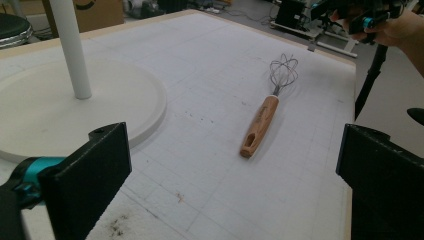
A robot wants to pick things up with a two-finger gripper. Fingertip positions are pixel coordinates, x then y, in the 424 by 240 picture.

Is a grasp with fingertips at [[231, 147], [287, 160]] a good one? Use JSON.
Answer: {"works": false, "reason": "off_balance"}

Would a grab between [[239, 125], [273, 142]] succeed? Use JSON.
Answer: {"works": true}

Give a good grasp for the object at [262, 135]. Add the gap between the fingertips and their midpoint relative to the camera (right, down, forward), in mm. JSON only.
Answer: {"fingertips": [[245, 120], [274, 132]], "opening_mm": 44, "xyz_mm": [66, 9, 302]}

